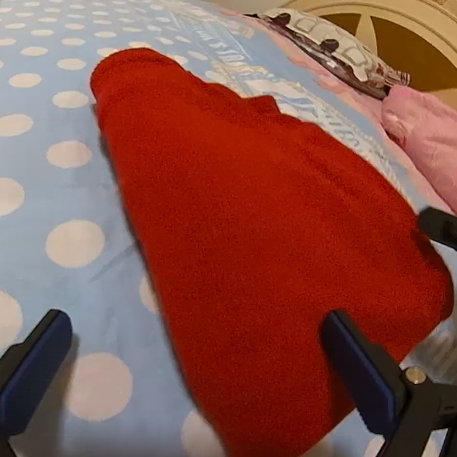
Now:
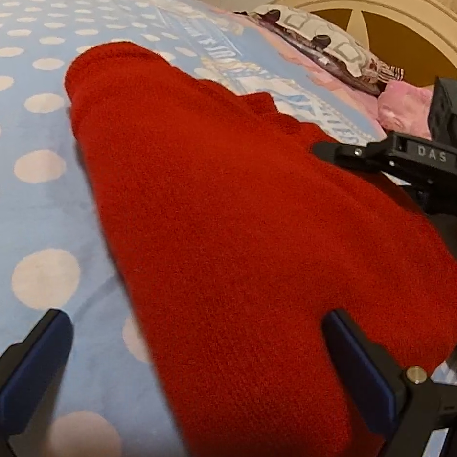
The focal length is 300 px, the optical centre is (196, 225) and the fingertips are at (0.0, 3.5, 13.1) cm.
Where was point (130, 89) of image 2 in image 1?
[149, 91]
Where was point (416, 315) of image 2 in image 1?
[395, 291]
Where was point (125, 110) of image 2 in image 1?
[144, 109]
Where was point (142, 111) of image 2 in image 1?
[159, 111]
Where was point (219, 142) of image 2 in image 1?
[224, 137]
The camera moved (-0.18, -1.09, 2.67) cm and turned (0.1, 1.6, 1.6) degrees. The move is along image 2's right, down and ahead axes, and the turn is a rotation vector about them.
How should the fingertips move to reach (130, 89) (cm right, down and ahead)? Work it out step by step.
In image 1: (149, 91)
Lens distortion: too large to triangulate
Depth by eye ~ 14.9 cm
Right of the camera ~ -3.6 cm
Down from the camera ~ -7.4 cm
From the fingertips = (right, down, depth) - fingertips = (-3.6, -7.4, 14.9) - (0.0, 3.5, 13.1) = (-3.6, -10.9, 1.8) cm
Between the fingers? no
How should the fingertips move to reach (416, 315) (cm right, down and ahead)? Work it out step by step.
In image 1: (395, 291)
Lens distortion: too large to triangulate
Depth by eye ~ 11.3 cm
Right of the camera ~ 10.8 cm
Down from the camera ~ 4.4 cm
From the fingertips = (right, down, depth) - fingertips = (10.8, 4.4, 11.3) - (0.0, 3.5, 13.1) = (10.8, 0.9, -1.8) cm
Between the fingers? no
